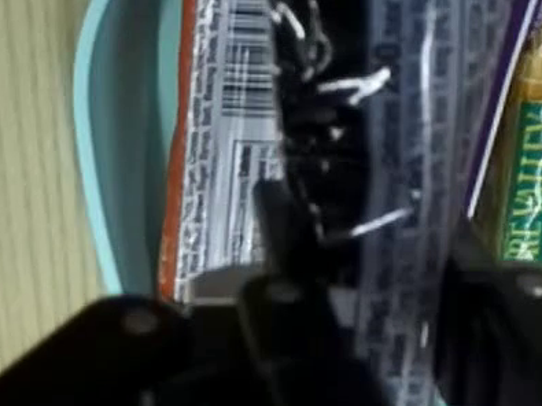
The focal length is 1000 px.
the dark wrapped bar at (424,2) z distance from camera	13.2 centimetres
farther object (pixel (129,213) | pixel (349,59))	pixel (129,213)
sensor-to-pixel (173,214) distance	26.2 centimetres
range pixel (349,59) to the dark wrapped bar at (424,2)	1.2 centimetres
